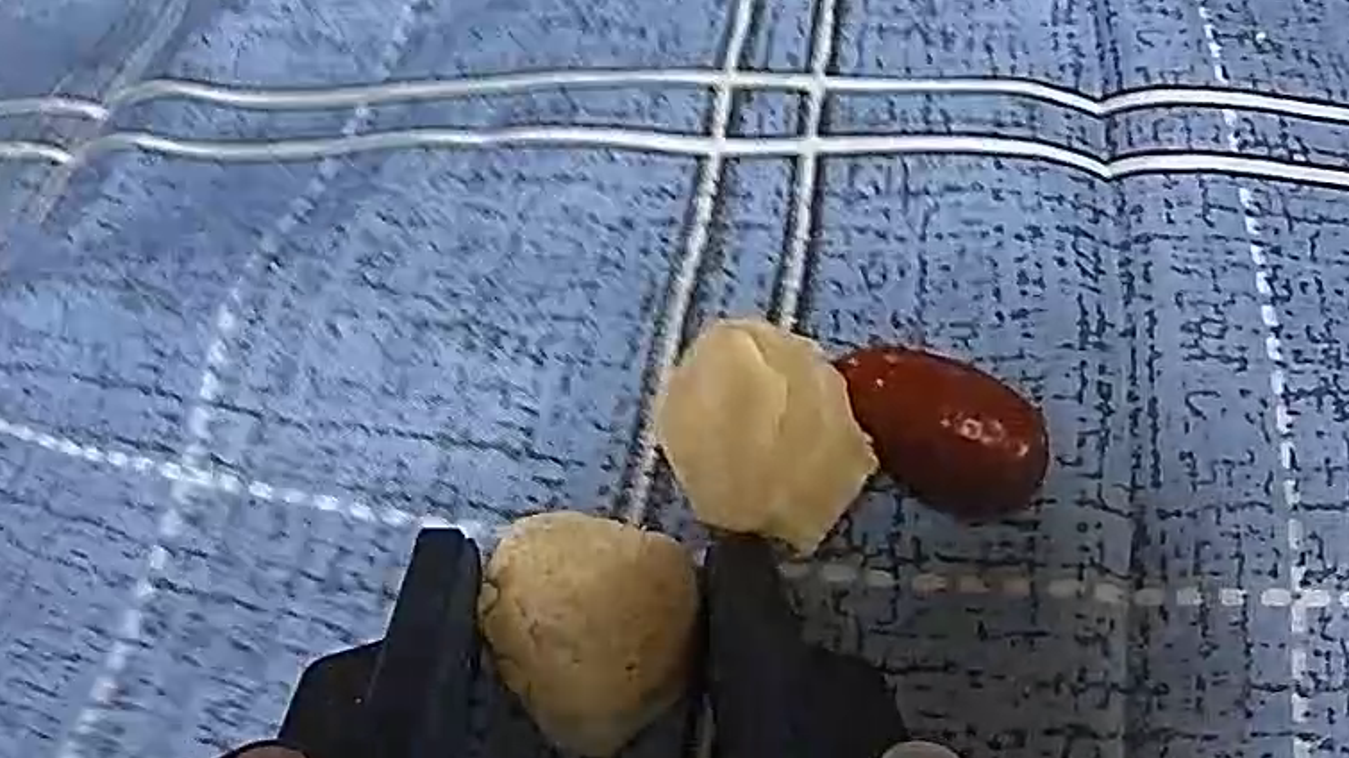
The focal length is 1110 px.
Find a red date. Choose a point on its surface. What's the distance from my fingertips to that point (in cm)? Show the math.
Where the fingertips would meet: at (593, 585), depth: about 12.9 cm
Red date: at (949, 433), depth: about 12.3 cm
Ahead = object depth - fingertip depth = 12.3 - 12.9 = -0.6 cm
Right of the fingertips: about 4.2 cm
Down from the fingertips: about -1.9 cm
Total distance = sqrt(ahead^2 + right^2 + down^2) = sqrt((-0.6)^2 + 4.2^2 + (-1.9)^2) = 4.6 cm
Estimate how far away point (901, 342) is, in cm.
14.9
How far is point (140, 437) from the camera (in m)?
0.166
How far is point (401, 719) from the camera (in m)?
0.085
